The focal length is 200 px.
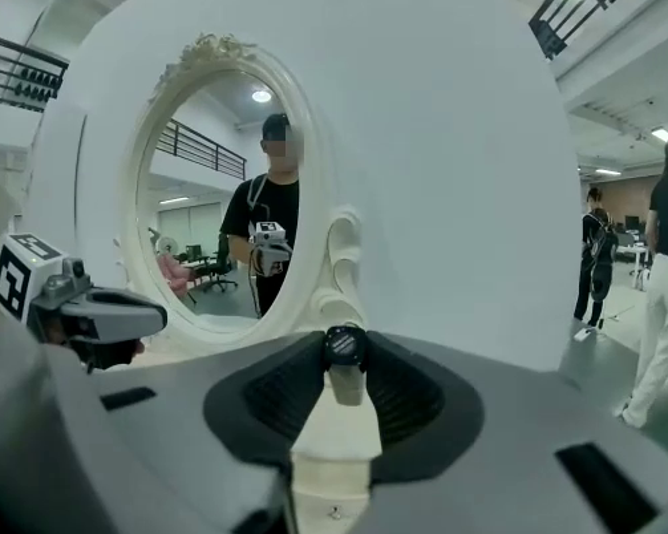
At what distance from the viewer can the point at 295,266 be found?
327 millimetres

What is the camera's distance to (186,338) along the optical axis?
15.43 inches

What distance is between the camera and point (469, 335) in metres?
0.336

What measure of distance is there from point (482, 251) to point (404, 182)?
0.184 meters

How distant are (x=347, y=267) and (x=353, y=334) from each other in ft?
0.685

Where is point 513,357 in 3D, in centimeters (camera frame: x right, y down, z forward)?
(39.2, 22.0, 34.1)

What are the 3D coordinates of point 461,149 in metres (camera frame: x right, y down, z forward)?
(0.213, -0.191, 0.260)

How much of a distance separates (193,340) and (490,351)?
24.70 inches

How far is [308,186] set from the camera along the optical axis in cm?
29.3

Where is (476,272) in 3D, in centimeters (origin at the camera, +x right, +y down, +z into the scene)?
(24.7, 1.7, 30.5)

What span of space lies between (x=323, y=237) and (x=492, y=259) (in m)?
0.298

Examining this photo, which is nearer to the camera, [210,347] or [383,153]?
[383,153]

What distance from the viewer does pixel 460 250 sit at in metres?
0.298

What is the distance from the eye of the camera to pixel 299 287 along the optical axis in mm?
326

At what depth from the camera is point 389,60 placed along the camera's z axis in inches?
9.15

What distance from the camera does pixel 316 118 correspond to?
265 millimetres

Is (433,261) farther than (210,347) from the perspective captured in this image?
No

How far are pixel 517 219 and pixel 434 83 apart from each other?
292mm

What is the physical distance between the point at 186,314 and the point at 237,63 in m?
0.564

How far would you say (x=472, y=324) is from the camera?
0.329m
